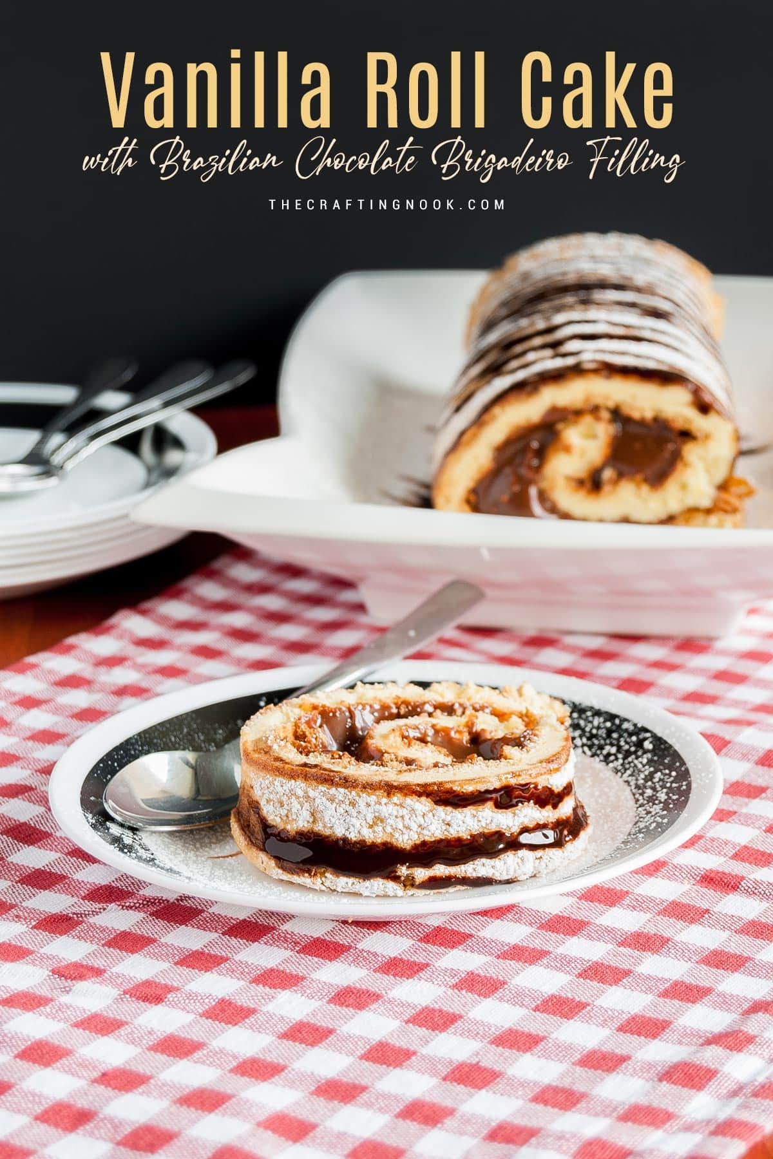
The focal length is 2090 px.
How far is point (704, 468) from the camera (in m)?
0.893
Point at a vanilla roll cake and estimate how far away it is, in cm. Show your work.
Position in the image: (409, 787)
Edge pixels: (239, 794), (572, 783)
Size in the image = √((572 - 239)² + (794 - 783)²) = 333 px
True size ≈ 9.4 cm
Distance = focal length × true size / size in the image = 2090 × 9.4 / 333 = 59.0 cm
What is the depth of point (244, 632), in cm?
84.8
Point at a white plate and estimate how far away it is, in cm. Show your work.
Position in the image: (211, 874)
Edge pixels: (53, 805), (721, 782)
Size in the image = √((721 - 53)² + (805 - 782)²) = 668 px
True size ≈ 20.1 cm
Distance = focal length × true size / size in the image = 2090 × 20.1 / 668 = 62.9 cm
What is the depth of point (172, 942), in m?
0.587
